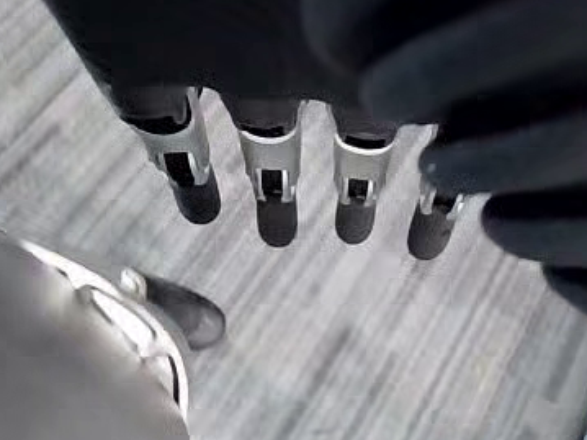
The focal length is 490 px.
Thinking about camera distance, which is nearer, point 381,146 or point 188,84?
point 188,84

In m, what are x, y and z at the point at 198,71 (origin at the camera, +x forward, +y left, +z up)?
(0.097, 0.016, 0.025)

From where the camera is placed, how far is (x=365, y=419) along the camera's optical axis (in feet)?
1.898

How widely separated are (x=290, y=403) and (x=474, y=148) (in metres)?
0.559

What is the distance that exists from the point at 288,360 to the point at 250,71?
20.88 inches

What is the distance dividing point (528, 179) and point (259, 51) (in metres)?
0.048

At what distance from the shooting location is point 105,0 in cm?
8.5

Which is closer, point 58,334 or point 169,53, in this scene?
point 169,53

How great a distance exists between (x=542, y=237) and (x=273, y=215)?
0.430ft

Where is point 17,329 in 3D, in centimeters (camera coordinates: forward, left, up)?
(16.7, 8.3, -3.5)

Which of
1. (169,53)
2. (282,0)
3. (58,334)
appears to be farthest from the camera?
(58,334)

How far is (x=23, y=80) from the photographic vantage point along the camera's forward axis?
0.626 metres

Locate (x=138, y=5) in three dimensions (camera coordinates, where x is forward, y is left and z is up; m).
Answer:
(0.085, 0.022, 0.031)

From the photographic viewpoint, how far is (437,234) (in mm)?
159

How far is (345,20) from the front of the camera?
64 millimetres

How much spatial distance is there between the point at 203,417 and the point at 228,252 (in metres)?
0.191

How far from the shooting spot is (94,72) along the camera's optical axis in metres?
0.108

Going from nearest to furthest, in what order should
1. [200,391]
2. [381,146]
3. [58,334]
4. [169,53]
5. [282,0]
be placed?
[282,0]
[169,53]
[381,146]
[58,334]
[200,391]

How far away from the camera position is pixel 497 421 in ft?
1.965

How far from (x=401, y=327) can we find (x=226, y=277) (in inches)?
8.94

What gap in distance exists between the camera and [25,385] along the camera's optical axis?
0.158m

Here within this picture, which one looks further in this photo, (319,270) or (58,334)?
(319,270)

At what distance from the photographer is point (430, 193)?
13.4cm
